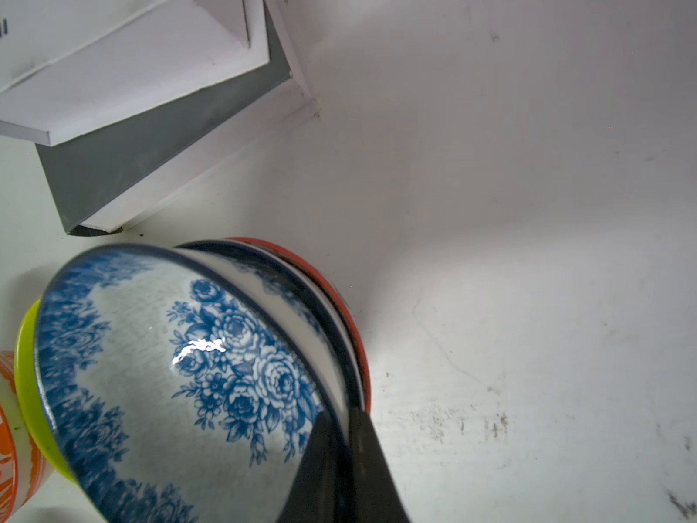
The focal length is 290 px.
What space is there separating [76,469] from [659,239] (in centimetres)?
25.6

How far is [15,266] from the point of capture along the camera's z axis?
0.24 metres

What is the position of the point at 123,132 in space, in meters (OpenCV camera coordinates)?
(-0.122, -0.065, 0.152)

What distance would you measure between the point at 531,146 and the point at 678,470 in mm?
154

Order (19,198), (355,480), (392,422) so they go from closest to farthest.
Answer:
(355,480) < (392,422) < (19,198)

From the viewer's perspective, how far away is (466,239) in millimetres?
153

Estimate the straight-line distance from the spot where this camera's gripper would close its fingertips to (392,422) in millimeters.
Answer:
88

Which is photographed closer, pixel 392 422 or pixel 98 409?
pixel 98 409

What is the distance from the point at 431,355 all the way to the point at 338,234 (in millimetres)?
81

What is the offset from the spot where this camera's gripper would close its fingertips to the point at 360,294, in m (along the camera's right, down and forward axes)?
(0.010, -0.033, 0.073)

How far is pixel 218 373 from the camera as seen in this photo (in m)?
0.14

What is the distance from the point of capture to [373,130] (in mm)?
159

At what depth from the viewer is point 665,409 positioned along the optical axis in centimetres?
14.0

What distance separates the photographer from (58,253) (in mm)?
227

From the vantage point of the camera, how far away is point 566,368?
0.15 m

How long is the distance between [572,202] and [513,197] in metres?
0.02

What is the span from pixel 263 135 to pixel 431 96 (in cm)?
9.6

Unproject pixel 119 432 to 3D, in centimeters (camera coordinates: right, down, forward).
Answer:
(-9.6, 6.6, 11.8)

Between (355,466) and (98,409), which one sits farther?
(98,409)

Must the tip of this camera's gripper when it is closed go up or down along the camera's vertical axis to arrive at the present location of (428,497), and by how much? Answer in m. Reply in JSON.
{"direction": "down", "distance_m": 0.075}

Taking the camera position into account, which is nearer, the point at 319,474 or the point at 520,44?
the point at 319,474

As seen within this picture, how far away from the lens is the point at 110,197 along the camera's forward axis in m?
0.16

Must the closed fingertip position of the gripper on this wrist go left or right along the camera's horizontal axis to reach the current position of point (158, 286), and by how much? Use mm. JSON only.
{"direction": "left", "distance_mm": 72}

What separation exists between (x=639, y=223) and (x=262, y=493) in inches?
7.77

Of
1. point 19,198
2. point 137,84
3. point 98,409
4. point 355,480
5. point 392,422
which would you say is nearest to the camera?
point 355,480

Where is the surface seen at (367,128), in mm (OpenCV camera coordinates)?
(10, -68, 160)

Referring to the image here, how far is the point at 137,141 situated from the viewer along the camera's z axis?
15.1cm
